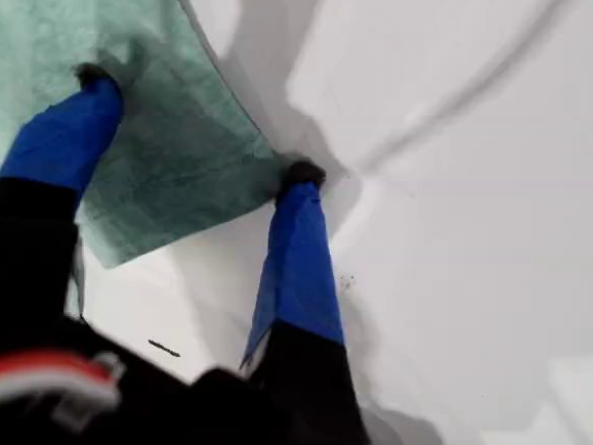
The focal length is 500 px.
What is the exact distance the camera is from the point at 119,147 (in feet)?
0.531

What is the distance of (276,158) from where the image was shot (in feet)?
0.498

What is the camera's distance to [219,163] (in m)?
0.152

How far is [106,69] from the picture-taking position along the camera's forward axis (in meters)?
0.149

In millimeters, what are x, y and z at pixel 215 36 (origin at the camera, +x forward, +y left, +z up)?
(138, 22, 52)

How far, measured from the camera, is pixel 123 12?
138 mm

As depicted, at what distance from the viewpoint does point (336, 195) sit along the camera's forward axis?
160mm

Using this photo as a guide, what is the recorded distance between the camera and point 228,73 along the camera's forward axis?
0.142 m

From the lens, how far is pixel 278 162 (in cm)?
15.1

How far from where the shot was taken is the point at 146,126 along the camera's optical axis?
0.514ft
